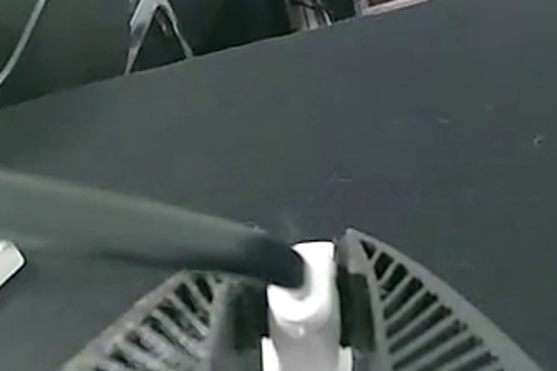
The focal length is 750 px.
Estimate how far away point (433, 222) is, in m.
0.329
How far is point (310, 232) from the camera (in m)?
0.340
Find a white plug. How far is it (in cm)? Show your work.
Location: (305, 335)
Edge pixels: (267, 318), (340, 318)
Size in the image = 340 − 267 = 73 px
Real size ≈ 1.1 cm
Depth = focal length × real size / size in the image = 750 × 1.1 / 73 = 11.3 cm
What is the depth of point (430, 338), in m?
0.103
